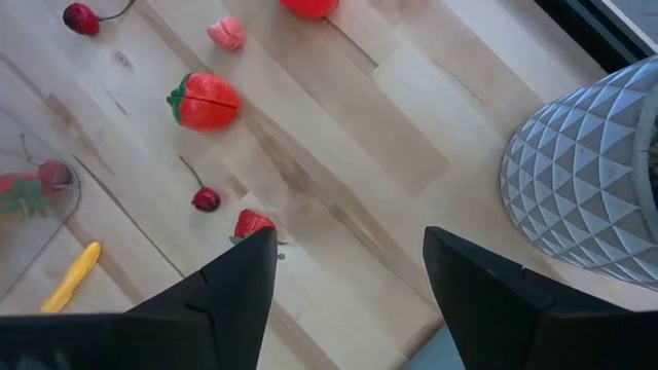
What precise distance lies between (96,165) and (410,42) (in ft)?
0.910

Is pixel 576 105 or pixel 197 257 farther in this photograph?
pixel 197 257

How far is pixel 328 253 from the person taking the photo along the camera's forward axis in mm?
266

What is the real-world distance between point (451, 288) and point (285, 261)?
193 millimetres

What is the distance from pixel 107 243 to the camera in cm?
27.2

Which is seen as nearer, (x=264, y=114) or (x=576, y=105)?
(x=576, y=105)

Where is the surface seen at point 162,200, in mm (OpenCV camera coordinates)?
(-133, 14, 272)

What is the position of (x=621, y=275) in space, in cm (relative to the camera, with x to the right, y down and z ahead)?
(16.3, 5.1, 18.3)

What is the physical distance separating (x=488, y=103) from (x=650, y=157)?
0.139m

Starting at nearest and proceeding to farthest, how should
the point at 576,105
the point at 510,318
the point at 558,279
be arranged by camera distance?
the point at 510,318, the point at 576,105, the point at 558,279

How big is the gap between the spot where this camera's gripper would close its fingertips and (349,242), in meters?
0.160

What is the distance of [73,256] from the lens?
27.2 cm

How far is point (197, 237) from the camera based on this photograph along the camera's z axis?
27.0 cm

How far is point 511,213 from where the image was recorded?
25.1 centimetres

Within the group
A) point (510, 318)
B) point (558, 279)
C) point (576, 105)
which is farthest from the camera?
point (558, 279)

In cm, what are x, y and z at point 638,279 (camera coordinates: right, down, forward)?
(15.9, 4.9, 16.9)

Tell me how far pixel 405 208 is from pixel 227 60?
18.8 cm

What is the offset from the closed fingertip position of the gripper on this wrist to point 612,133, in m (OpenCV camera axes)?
(0.122, -0.042, 0.045)

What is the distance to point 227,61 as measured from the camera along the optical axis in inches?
10.81

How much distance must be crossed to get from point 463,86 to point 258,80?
16.6 centimetres

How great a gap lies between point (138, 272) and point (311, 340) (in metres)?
0.150

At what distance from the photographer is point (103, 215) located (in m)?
0.273

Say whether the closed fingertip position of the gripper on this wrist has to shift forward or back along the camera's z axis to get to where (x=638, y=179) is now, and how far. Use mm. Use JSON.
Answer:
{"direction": "forward", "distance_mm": 30}

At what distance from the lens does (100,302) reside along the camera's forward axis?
0.885 ft

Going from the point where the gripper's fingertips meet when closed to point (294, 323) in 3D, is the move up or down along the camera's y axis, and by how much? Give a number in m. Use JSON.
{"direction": "down", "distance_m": 0.092}

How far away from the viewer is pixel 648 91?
145 millimetres

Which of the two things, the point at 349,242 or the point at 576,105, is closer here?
the point at 576,105
